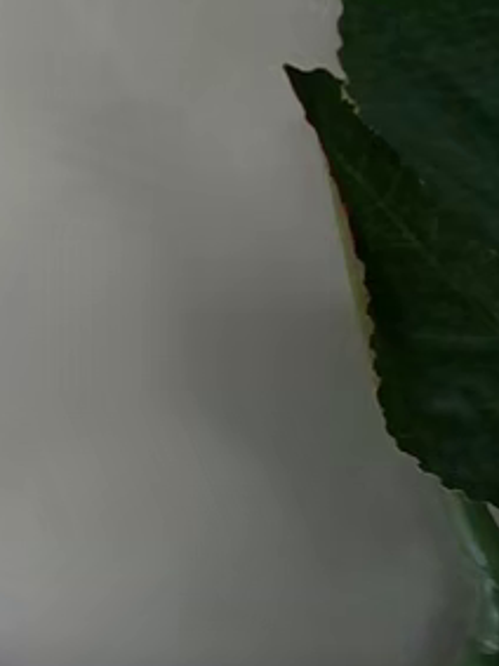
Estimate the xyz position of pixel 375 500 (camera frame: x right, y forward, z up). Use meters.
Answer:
(0.017, 0.131, -0.022)

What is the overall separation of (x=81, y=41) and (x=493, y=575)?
0.087 metres

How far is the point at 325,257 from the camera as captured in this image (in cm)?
11.7

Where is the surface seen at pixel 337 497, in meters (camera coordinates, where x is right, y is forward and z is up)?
(0.012, 0.131, -0.022)

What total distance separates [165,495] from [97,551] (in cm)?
1.3

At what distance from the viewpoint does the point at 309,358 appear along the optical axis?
4.82 inches

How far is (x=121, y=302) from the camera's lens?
117 mm

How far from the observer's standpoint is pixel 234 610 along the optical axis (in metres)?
0.136

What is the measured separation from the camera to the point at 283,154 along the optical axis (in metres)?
0.112

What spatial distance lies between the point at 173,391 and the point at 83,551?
0.090 ft

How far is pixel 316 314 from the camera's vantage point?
120mm

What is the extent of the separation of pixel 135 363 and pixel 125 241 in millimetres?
17

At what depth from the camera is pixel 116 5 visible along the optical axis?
0.338ft

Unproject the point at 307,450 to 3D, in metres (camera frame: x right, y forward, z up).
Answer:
(0.007, 0.127, -0.015)

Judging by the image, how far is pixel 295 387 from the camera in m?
0.124

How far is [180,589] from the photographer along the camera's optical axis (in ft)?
0.440

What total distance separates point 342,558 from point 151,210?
2.24 inches
